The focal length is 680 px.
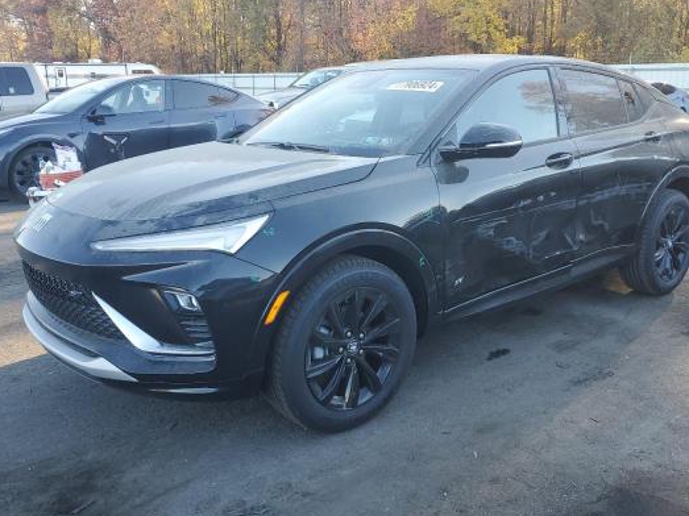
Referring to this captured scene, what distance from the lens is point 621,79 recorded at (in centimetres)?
472

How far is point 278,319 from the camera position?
2.88m

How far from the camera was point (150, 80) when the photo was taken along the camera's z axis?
912 centimetres

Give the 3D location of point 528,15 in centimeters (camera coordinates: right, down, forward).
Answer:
(928, -1223, 3393)

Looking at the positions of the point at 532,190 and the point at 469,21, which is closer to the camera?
the point at 532,190

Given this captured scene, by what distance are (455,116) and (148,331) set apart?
187cm

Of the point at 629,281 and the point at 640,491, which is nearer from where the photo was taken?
the point at 640,491

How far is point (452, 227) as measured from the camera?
3436 mm

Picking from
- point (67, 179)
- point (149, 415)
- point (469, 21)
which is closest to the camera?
point (149, 415)

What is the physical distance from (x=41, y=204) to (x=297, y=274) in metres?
1.43

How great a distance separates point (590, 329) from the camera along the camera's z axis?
4.43 m

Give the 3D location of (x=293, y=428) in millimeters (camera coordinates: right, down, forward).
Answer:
(-244, 812, 3275)

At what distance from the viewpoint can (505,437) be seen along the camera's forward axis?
124 inches

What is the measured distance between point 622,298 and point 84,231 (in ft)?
12.5

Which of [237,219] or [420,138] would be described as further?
[420,138]

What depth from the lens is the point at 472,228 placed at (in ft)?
11.6

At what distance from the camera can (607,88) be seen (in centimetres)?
455

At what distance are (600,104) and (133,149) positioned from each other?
6252mm

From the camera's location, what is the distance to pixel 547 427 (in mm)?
3244

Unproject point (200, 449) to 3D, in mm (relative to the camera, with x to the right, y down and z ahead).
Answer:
(-647, 864, 3118)

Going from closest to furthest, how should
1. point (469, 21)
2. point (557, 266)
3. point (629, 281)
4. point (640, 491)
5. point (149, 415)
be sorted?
point (640, 491) → point (149, 415) → point (557, 266) → point (629, 281) → point (469, 21)

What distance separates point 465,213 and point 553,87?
1228 mm

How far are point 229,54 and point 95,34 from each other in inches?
378
